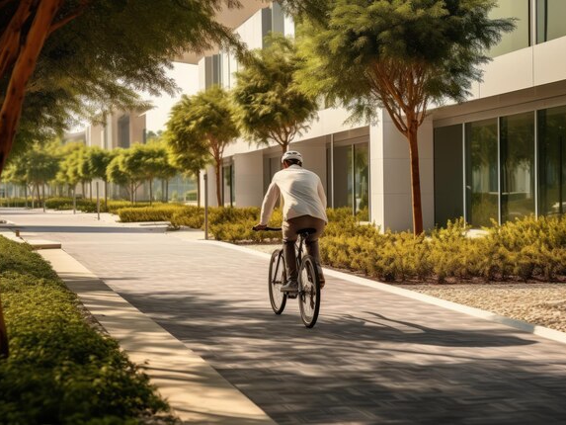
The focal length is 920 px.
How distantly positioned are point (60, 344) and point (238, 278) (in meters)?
9.15

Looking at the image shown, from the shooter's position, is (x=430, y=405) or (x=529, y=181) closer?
(x=430, y=405)

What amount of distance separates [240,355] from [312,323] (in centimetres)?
156

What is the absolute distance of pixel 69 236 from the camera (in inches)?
1206

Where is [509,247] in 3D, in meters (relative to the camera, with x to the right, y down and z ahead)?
(4.03, 0.62, 16.28)

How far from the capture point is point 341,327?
31.6 ft

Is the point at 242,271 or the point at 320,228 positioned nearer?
the point at 320,228

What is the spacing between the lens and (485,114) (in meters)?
26.8

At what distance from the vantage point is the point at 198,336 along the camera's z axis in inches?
358

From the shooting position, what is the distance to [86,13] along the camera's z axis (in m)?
9.31

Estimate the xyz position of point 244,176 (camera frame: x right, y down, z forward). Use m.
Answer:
(-2.24, -2.10, 53.30)

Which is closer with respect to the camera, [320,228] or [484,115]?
[320,228]

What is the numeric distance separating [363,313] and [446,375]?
375 cm

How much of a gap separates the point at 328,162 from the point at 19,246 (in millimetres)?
25808

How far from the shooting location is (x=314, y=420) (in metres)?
5.61

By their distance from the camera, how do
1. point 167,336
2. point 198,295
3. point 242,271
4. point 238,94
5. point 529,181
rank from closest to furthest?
1. point 167,336
2. point 198,295
3. point 242,271
4. point 529,181
5. point 238,94

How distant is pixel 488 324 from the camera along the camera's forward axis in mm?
9836

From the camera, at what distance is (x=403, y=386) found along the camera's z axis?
660 cm

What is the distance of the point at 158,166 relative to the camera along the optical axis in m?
68.3

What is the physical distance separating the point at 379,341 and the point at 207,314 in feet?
8.94

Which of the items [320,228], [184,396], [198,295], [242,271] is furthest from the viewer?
[242,271]

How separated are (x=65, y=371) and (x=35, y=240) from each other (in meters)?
19.4

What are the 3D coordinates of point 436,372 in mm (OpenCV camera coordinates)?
(1195, 1245, 7140)
